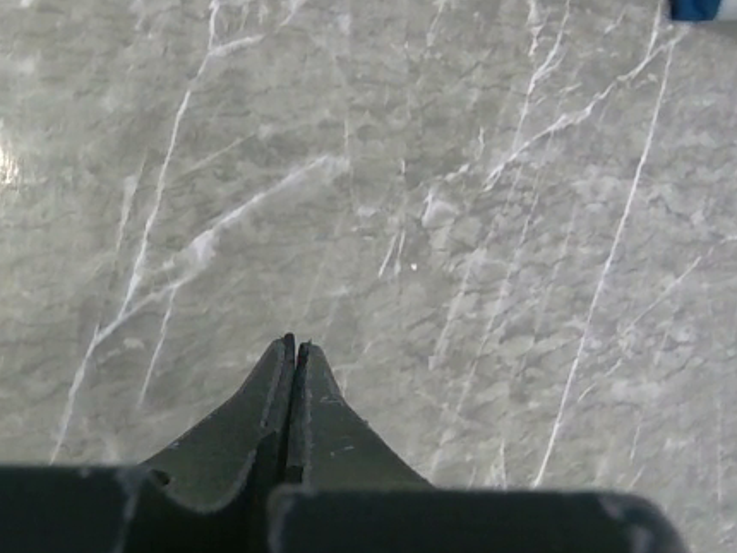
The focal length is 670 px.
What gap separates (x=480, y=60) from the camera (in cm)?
39.7

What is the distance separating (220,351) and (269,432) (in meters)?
0.242

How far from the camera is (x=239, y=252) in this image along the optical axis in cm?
33.0

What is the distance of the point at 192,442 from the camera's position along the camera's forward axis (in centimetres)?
8.9

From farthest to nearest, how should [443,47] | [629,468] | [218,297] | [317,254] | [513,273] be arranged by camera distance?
[629,468] → [513,273] → [443,47] → [317,254] → [218,297]

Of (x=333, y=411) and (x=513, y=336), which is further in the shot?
(x=513, y=336)

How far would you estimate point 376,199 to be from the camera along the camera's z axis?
1.201ft

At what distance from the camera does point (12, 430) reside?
0.282 meters

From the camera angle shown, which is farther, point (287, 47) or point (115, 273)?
point (287, 47)

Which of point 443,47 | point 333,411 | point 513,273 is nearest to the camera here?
point 333,411

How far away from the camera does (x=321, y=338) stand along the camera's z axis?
353mm

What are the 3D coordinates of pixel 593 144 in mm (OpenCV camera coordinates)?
(145, -86, 444)

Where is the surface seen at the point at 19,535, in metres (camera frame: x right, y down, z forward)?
(-0.017, 0.012, 0.031)

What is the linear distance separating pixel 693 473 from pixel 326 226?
34.8 cm

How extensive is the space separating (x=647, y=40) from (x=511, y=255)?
0.614 ft

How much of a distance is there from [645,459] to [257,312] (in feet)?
1.010

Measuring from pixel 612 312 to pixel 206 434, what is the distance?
0.411 m

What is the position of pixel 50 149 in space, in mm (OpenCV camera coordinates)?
(-140, -56, 286)

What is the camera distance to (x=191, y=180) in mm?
316

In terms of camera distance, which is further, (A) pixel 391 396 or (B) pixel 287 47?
(A) pixel 391 396

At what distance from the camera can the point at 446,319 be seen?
39.2 cm

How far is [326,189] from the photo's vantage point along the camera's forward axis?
1.153 feet

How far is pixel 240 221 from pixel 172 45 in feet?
0.292
